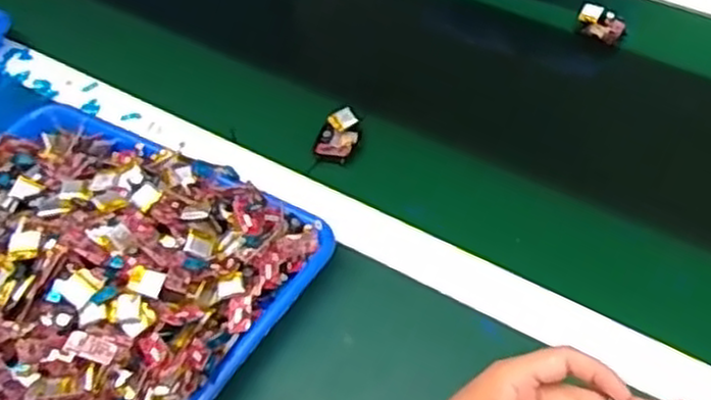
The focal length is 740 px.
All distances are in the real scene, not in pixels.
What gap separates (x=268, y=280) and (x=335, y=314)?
0.06 m

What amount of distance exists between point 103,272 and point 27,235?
7.2cm

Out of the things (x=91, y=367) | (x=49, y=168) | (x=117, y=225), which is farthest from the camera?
(x=49, y=168)

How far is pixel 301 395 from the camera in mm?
522

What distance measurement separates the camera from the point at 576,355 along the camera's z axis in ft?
1.40

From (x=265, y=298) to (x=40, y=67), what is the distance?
39.6cm

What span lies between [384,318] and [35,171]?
307mm

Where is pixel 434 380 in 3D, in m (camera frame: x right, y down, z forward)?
(0.059, 0.131, 0.539)

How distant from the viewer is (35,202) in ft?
1.92

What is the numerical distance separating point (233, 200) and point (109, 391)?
158 mm

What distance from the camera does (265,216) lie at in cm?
58.4

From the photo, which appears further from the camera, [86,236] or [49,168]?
[49,168]

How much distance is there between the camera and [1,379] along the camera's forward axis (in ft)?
1.71

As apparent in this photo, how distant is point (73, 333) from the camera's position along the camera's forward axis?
51.0 centimetres

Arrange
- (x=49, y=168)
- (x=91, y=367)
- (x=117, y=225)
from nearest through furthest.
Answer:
1. (x=91, y=367)
2. (x=117, y=225)
3. (x=49, y=168)

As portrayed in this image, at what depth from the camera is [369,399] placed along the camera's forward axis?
532 millimetres

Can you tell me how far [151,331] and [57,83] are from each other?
1.166 ft

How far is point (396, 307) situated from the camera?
0.55 metres

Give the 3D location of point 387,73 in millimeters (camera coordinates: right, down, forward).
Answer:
(47, -169, 1008)

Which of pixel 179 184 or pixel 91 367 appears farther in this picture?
pixel 179 184

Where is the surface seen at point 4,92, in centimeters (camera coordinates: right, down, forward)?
(-33.1, -10.3, 78.3)

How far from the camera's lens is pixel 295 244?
56.4 centimetres

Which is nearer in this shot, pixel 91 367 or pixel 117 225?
pixel 91 367
